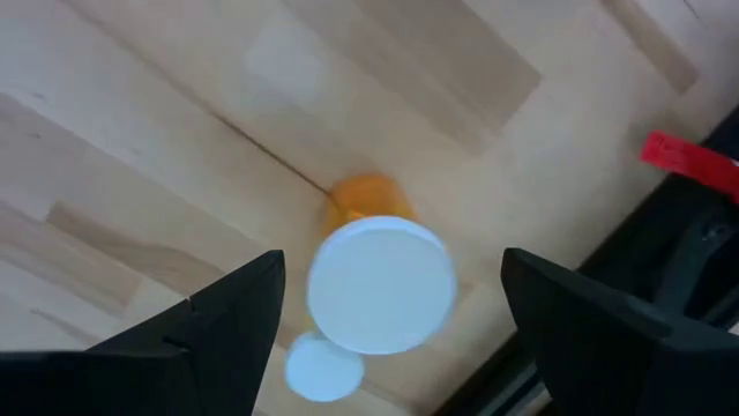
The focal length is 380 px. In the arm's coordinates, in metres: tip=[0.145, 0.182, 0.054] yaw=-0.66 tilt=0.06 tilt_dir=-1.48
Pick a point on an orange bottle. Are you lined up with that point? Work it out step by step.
Orange bottle: at (381, 277)
Spot straight below the gripper: (404, 268)
Offset right in the image ≈ -0.006 m
Offset up in the image ≈ -0.001 m
Image right, in the arm's axes = (cos(yaw), sin(yaw)) = (cos(-0.66), sin(-0.66)) = (0.790, -0.613)
Image up, in the arm's axes = (-sin(yaw), cos(yaw)) = (0.613, 0.790)
Move = offset right × image right + offset up × image up = -0.006 × (0.790, -0.613) + (-0.001) × (0.613, 0.790) = (-0.005, 0.003) m
Target = tip + move = (0.145, 0.182) + (-0.005, 0.003) = (0.140, 0.185) m
Length of the move = √((-0.005)² + 0.003²) = 0.006 m
Lined up (within 0.02 m)? 0.006 < 0.02, so yes
